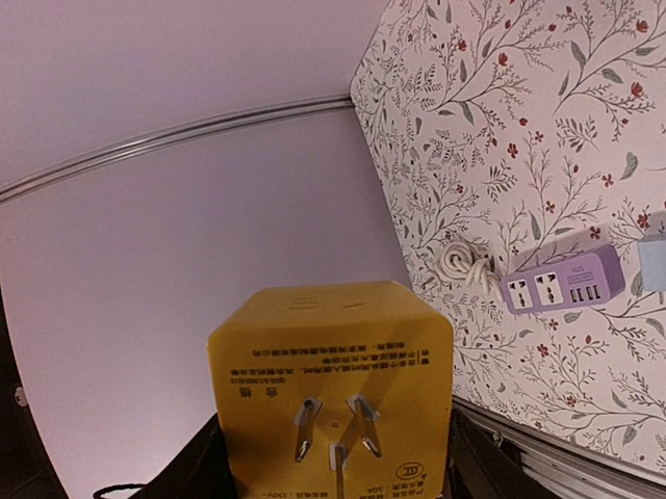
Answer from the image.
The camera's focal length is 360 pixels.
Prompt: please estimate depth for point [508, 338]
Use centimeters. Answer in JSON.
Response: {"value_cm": 45.3}

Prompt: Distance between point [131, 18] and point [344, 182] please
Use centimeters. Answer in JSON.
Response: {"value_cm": 54.9}

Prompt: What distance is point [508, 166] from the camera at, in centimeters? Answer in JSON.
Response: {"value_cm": 37.7}

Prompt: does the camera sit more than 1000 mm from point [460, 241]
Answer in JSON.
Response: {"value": false}

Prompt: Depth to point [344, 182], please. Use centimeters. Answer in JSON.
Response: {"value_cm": 78.8}

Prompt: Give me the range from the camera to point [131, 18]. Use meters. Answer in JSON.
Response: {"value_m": 0.364}

